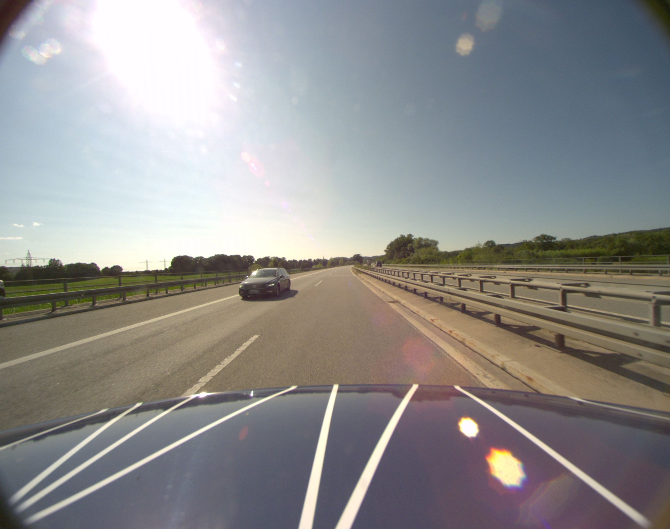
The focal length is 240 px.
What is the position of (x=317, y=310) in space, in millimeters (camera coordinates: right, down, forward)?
(-700, 1589, 8678)

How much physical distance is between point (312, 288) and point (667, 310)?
1500cm

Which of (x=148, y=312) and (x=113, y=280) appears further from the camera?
(x=113, y=280)

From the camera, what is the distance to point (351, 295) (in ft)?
40.9

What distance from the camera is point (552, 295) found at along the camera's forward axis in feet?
15.2

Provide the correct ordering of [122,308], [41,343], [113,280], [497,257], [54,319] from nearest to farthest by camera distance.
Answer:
[41,343], [54,319], [122,308], [113,280], [497,257]

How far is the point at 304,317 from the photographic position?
7.53 meters

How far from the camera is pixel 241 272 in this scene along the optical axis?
25.8 meters

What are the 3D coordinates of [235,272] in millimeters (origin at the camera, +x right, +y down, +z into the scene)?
(-10558, 512, 24619)

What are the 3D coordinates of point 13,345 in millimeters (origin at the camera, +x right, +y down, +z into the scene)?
(-7284, 1774, 5309)

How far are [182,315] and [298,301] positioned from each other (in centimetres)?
447

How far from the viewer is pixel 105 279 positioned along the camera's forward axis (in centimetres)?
1099

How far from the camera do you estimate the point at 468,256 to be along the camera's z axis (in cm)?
4664

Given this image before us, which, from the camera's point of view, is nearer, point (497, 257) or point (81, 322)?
point (81, 322)

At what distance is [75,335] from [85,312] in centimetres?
378

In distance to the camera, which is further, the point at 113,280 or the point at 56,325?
the point at 113,280

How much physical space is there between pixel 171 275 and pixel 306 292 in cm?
914

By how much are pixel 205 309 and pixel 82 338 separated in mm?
3728

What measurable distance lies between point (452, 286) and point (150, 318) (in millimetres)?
13076

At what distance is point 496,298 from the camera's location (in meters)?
7.62

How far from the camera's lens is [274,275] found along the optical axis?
13.1 m

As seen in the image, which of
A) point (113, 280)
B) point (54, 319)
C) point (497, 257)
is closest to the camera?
point (54, 319)

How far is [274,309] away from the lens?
29.8ft
